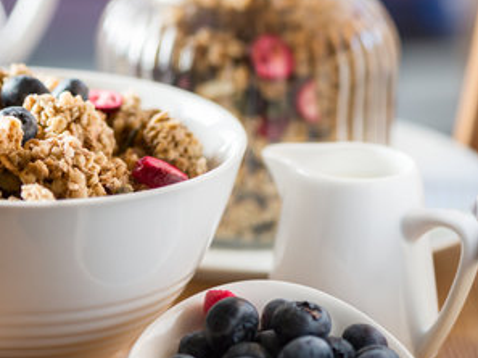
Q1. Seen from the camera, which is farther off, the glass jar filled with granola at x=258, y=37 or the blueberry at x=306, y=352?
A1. the glass jar filled with granola

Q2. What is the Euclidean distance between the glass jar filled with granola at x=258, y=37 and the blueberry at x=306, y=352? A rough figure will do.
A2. 17 centimeters

